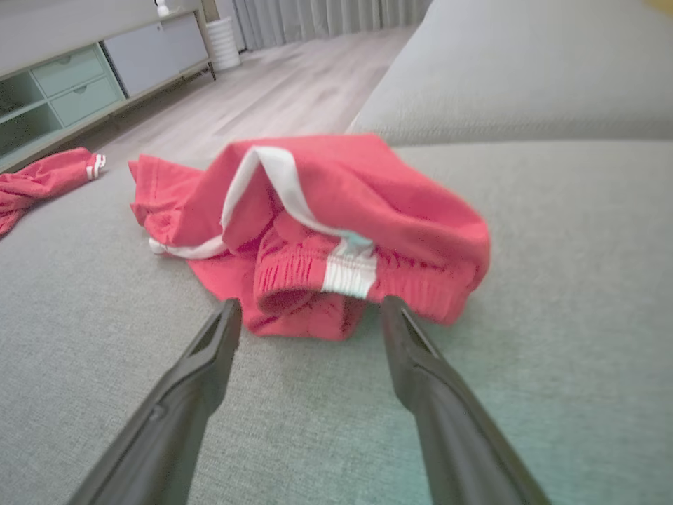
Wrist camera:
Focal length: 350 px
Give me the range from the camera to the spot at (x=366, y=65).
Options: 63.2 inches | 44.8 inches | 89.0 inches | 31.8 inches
89.0 inches
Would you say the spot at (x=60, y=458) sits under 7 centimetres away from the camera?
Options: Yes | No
No
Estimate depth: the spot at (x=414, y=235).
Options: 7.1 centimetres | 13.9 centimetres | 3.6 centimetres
13.9 centimetres
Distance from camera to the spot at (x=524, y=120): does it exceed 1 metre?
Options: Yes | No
No
